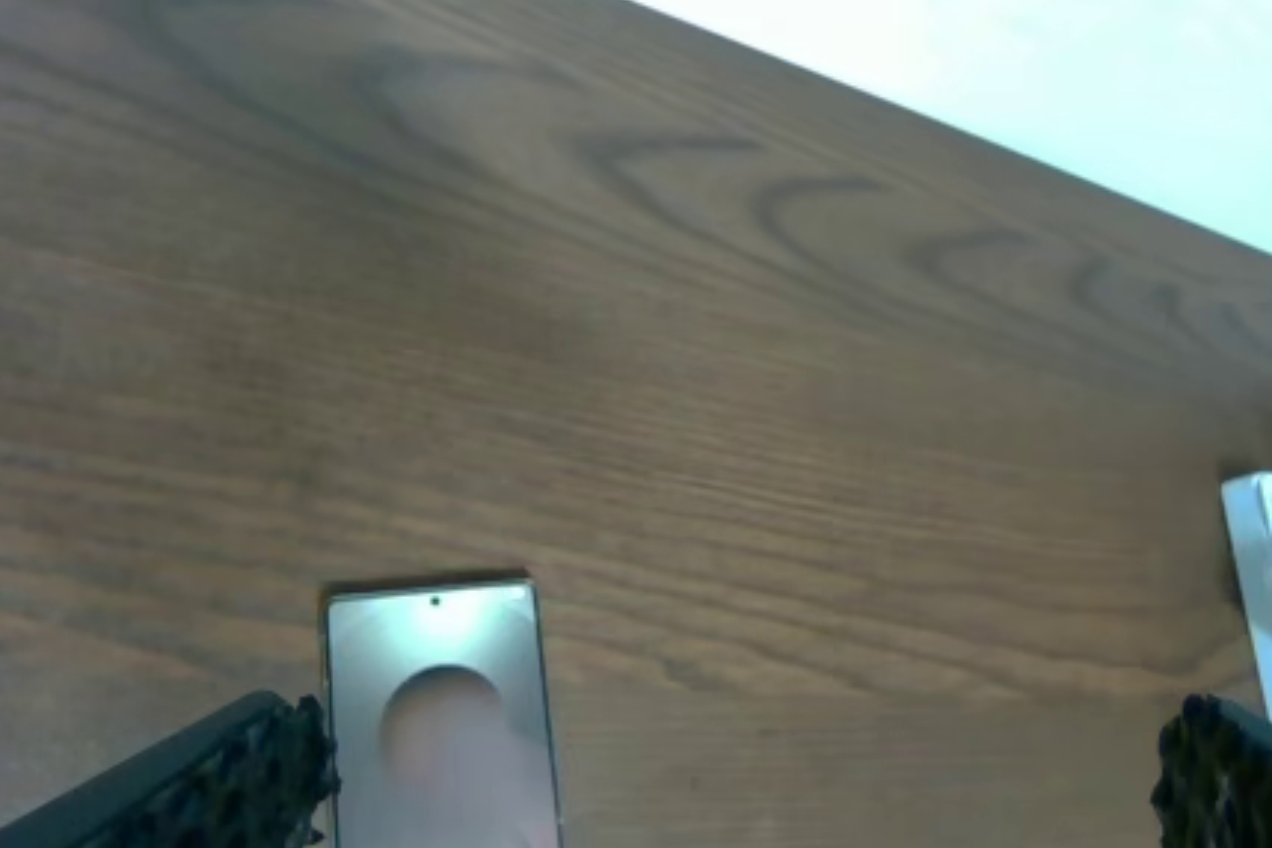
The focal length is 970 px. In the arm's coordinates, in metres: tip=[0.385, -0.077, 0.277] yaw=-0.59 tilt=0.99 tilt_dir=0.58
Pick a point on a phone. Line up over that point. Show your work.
Phone: at (446, 807)
Spot straight below the gripper: (300, 805)
Error right in the image ≈ 0.046 m
Error up in the image ≈ 0.000 m
Image right, in the arm's axes = (cos(yaw), sin(yaw)) = (cos(-0.59), sin(-0.59)) = (0.831, -0.556)
Image up, in the arm's axes = (-sin(yaw), cos(yaw)) = (0.556, 0.831)
Move = error right * image right + error up * image up = 0.046 * (0.831, -0.556) + 0.000 * (0.556, 0.831) = (0.038, -0.026) m
New position = tip + move = (0.385, -0.077) + (0.038, -0.026) = (0.423, -0.103) m
Distance to move = sqrt(0.038^2 + (-0.026)^2) = 0.046 m
Lined up already (within 0.02 m)? 0.046 >= 0.02, so no
